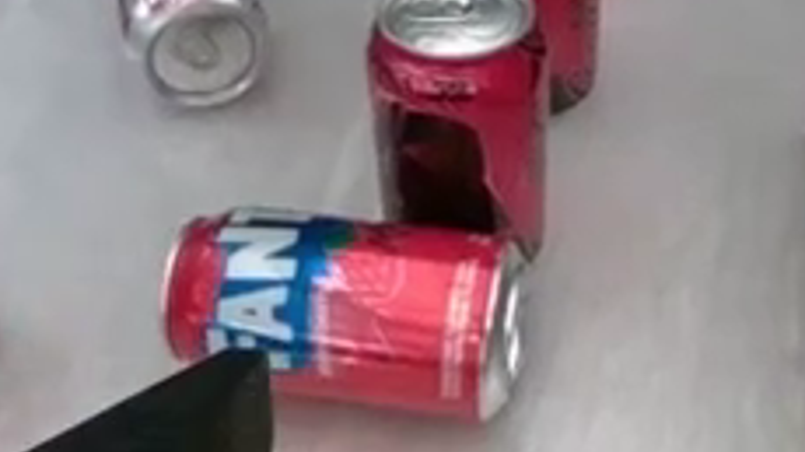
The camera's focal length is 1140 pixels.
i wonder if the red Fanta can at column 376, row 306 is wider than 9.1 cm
no

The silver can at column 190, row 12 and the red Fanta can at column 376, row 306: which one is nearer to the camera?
Looks like the red Fanta can.

